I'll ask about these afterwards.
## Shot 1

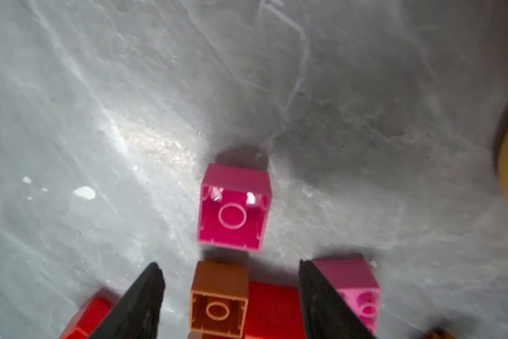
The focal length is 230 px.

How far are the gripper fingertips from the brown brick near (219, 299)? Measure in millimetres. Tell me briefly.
My estimate: 49 mm.
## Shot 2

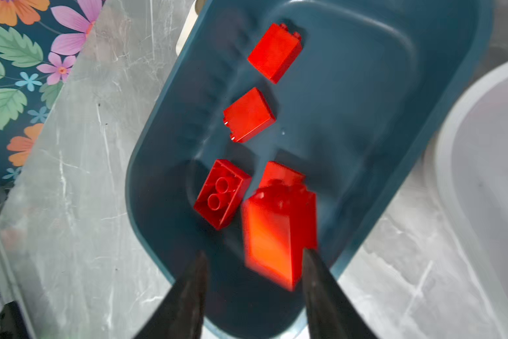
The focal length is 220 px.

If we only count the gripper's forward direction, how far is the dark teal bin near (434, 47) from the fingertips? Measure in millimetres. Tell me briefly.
Approximately 87 mm.
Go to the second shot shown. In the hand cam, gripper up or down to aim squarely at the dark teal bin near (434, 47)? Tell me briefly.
Move the hand up.
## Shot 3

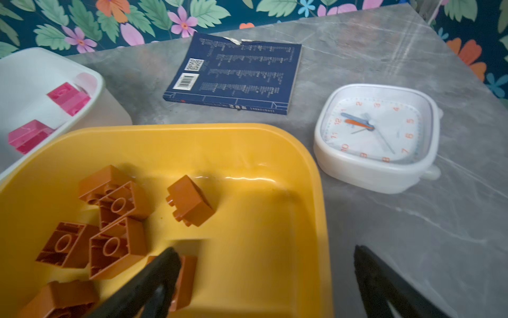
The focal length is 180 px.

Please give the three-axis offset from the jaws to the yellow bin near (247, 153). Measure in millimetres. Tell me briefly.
17 mm to the left, 18 mm up and 81 mm forward, gripper frame.
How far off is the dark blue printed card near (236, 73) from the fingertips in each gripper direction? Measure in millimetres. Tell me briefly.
42 mm to the left, 70 mm up and 230 mm forward in the gripper frame.
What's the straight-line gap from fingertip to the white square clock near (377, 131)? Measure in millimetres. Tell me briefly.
The gap is 130 mm.
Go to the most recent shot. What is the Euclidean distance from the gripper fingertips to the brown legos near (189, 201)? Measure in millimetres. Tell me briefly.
roughly 85 mm
